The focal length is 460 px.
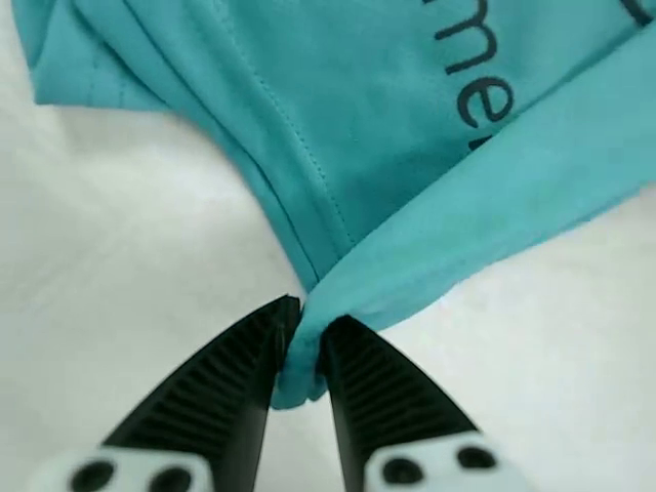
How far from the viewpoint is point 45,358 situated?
0.604 ft

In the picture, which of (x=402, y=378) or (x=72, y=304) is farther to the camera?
(x=72, y=304)

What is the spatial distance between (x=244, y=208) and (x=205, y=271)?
2.8 centimetres

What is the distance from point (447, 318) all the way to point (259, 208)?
0.08 meters

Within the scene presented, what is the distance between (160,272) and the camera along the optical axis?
167 millimetres

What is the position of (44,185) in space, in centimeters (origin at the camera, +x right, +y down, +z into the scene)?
(-9.7, -2.0, 15.9)

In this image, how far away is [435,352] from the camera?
0.17 metres

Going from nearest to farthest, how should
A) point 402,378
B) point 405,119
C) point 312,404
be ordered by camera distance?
point 402,378, point 405,119, point 312,404

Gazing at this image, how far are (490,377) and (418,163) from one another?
0.09 metres

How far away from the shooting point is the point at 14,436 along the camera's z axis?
0.653ft

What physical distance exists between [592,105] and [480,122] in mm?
28

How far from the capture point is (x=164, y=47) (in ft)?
0.42

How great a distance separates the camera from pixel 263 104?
13.7 centimetres

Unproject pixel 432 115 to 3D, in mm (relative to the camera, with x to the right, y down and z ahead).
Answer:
(30, -37, 134)

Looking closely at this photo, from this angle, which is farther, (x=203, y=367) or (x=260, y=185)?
(x=260, y=185)

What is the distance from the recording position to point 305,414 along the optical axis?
7.20 inches

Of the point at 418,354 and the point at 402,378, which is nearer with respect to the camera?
the point at 402,378

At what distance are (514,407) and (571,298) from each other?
48mm

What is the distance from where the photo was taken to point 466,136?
134mm

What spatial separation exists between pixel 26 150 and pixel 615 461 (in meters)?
0.24

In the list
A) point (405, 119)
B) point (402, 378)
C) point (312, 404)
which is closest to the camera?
point (402, 378)

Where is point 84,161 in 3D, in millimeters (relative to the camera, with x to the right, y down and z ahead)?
(-81, -28, 155)

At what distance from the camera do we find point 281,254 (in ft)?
0.53
